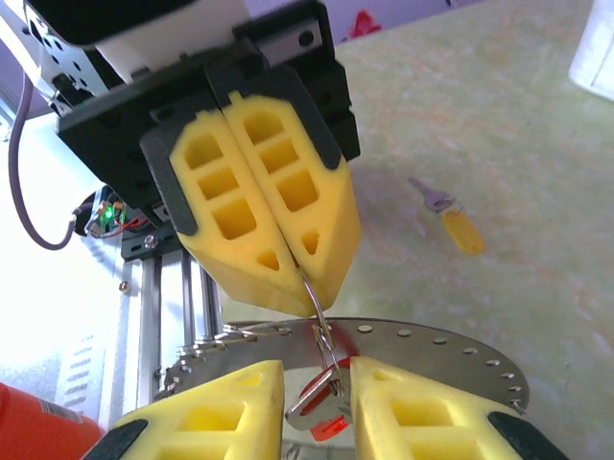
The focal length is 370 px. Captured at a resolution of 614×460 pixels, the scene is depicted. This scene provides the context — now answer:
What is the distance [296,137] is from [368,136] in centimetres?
34.6

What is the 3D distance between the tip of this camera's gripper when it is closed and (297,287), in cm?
2.3

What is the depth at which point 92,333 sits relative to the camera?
331 millimetres

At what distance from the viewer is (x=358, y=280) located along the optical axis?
1.037 feet

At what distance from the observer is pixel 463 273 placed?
302 mm

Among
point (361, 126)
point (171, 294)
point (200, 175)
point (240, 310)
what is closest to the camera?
point (200, 175)

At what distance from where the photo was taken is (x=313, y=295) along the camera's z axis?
9.5 centimetres

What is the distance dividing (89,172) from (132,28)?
0.457 meters

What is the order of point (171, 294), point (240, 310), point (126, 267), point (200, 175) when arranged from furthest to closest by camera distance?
1. point (126, 267)
2. point (171, 294)
3. point (240, 310)
4. point (200, 175)

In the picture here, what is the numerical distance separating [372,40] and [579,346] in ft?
1.679

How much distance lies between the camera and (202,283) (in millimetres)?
345

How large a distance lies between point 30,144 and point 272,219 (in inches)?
25.88

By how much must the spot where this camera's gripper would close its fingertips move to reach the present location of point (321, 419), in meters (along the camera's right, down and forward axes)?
(0.002, 0.022, 0.021)

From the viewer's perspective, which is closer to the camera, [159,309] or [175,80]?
[175,80]

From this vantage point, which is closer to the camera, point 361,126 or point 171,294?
point 171,294

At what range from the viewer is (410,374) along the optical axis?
0.261 feet

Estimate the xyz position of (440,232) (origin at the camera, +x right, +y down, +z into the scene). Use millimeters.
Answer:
(116, 2, 331)

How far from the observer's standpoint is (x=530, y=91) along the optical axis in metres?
0.434

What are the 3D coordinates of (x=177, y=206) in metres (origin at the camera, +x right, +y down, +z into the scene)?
(-0.036, -0.007, 0.103)

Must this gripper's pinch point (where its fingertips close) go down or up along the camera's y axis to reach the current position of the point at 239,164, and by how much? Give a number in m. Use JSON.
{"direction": "up", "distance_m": 0.055}

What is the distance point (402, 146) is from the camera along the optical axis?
1.355 ft

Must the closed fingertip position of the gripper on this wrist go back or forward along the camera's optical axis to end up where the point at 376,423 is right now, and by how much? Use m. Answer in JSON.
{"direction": "back", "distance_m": 0.030}

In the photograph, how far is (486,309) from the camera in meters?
0.280

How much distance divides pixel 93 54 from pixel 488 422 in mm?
244

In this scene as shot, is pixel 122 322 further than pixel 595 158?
No

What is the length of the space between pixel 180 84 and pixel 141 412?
0.325ft

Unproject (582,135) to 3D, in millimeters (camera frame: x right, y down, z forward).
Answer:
(277, -97, 375)
